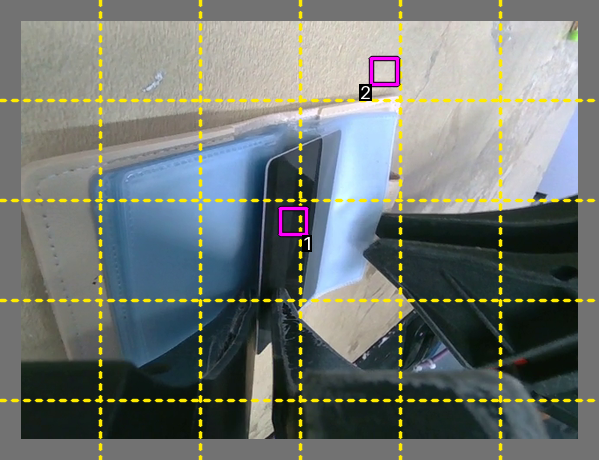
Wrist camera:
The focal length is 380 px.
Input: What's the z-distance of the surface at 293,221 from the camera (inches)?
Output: 5.7 inches
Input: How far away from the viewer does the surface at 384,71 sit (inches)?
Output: 6.6 inches
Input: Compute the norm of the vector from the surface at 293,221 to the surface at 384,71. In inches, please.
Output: 3.2 inches
